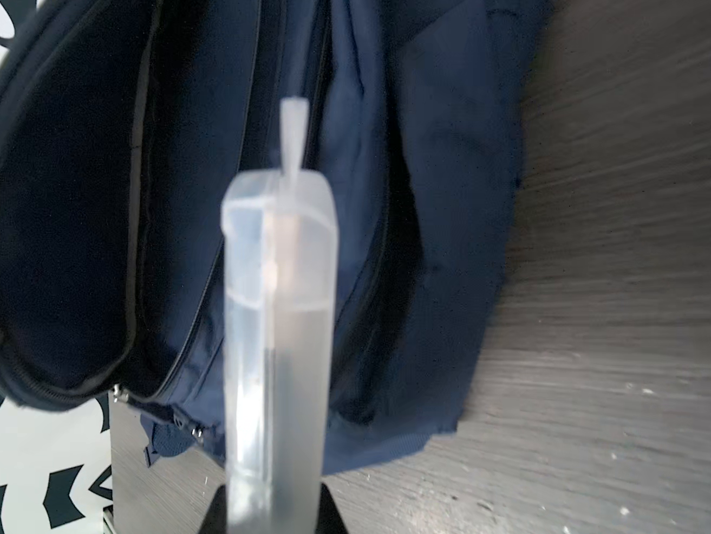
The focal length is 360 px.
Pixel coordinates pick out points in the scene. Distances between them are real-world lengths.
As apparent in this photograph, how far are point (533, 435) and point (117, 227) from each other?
22.2cm

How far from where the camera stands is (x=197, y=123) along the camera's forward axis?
174mm

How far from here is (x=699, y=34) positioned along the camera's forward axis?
0.472 ft

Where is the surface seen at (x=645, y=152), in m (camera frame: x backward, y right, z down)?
(-0.149, 0.093, -0.035)

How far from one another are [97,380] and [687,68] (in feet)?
0.903

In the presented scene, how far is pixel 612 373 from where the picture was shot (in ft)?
0.497

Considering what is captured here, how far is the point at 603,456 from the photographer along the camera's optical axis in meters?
0.152

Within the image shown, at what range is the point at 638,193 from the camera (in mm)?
150

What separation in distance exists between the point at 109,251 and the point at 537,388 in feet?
0.717

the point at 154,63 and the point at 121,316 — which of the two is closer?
the point at 154,63

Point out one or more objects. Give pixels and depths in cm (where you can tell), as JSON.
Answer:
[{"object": "clear plastic case", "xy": [279, 302]}, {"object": "bag", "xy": [67, 218], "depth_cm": 15.4}]

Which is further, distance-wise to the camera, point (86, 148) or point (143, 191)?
point (143, 191)

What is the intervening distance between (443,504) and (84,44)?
24.9 cm

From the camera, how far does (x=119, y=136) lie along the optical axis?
16.8 centimetres

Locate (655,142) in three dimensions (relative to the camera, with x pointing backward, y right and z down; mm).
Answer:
(-148, 95, -37)

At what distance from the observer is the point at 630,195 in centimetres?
15.1

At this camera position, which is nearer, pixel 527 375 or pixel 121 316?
pixel 527 375

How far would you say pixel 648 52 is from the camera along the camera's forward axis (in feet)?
0.494
